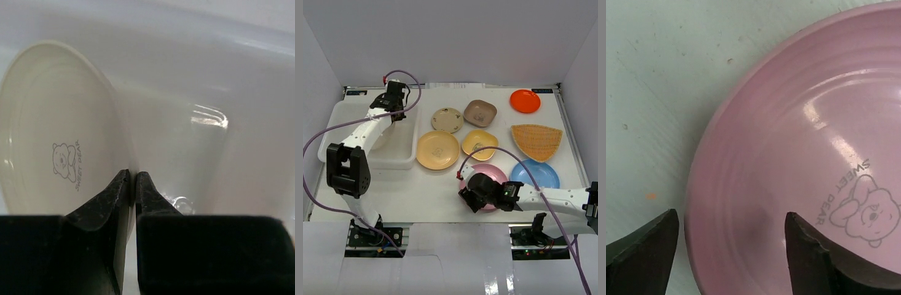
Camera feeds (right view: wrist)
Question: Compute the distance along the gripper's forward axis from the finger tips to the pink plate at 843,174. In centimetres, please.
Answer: 2.9

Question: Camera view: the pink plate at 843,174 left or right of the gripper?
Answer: right

